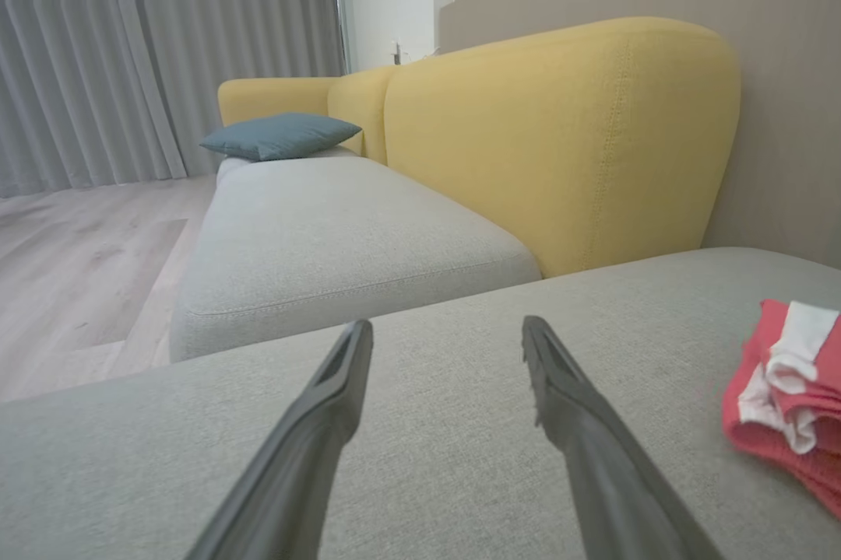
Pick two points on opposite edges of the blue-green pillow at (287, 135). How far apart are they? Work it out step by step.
Actual size: about 66.7 cm
Endpoints: (200, 144), (360, 128)
Apparent size = sqrt((360 - 200)^2 + (144 - 128)^2) = 161 px
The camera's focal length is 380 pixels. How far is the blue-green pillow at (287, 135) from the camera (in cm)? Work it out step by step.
Distance from the camera = focal length * actual size / apparent size = 380 * 66.7 / 161 = 157.4 cm
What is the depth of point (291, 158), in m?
1.441
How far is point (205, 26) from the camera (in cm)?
275.1
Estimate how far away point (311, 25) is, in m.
3.024
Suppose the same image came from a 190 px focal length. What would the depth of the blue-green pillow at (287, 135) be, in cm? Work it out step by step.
Distance from the camera = focal length * actual size / apparent size = 190 * 66.7 / 161 = 78.7 cm
